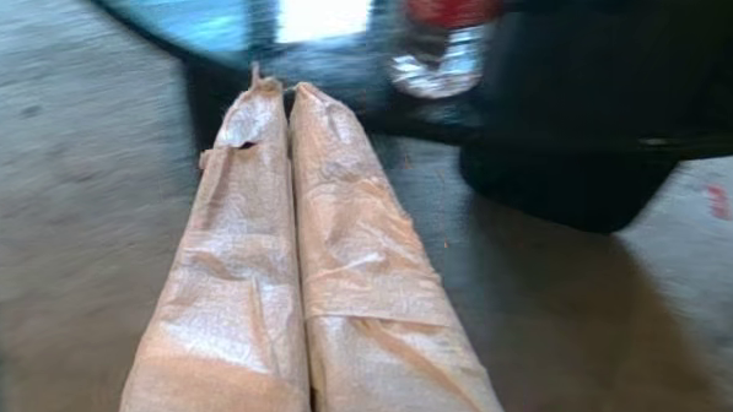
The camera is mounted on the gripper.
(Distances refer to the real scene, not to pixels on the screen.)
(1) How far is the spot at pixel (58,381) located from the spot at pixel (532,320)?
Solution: Around 58.8 cm
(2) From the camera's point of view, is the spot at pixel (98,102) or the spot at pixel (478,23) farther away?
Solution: The spot at pixel (98,102)
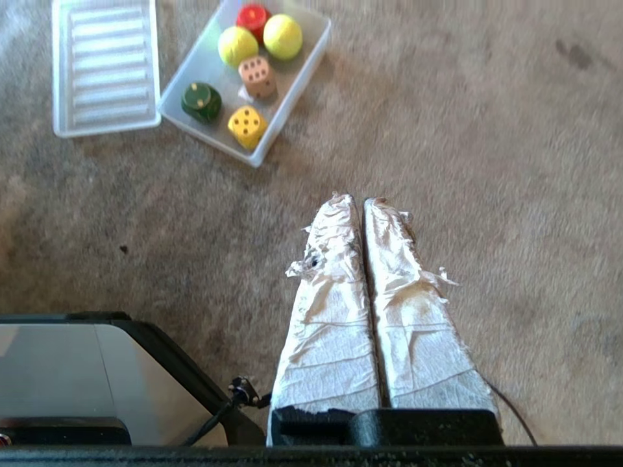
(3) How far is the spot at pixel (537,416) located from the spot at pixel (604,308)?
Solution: Around 20.9 cm
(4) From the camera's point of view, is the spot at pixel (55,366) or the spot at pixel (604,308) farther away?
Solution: The spot at pixel (604,308)
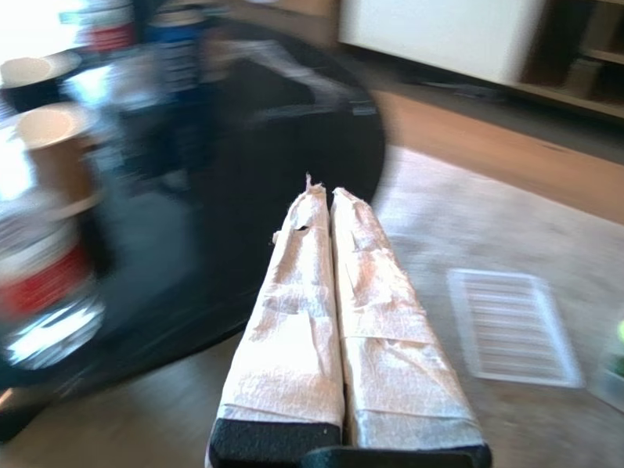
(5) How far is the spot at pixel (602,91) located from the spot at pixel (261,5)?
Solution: Around 131.5 cm
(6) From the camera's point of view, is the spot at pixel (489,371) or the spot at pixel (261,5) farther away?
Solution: The spot at pixel (261,5)
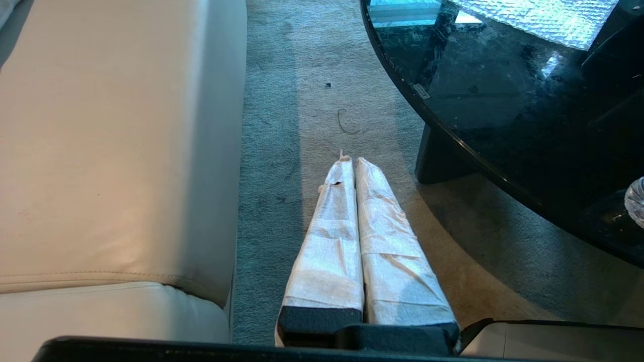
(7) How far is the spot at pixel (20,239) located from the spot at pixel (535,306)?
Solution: Around 90.8 cm
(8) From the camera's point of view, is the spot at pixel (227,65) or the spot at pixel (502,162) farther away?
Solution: The spot at pixel (227,65)
